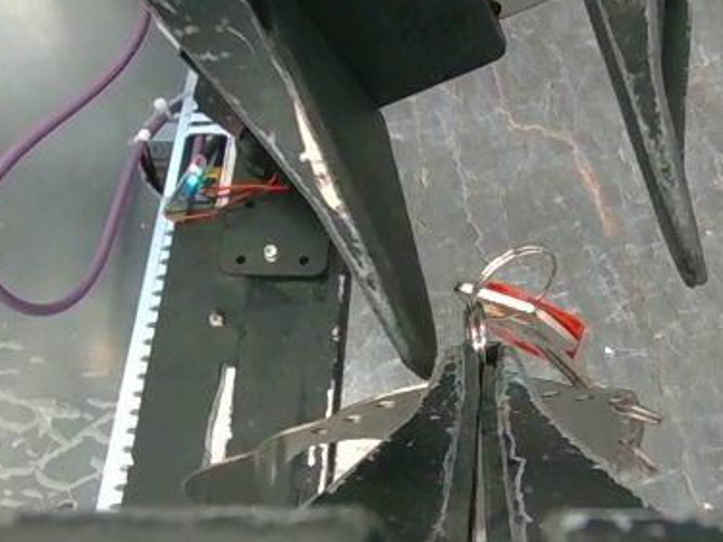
farther from camera (the spot at x=126, y=95 vs the spot at x=205, y=330)	spot at x=126, y=95
farther from camera (the spot at x=218, y=282 vs the spot at x=216, y=80)	spot at x=218, y=282
depth reading for the spot at x=606, y=342 (m)	0.493
the spot at x=180, y=460 depth estimate (m)	0.499
viewer distance to the spot at x=209, y=216 (m)	0.563
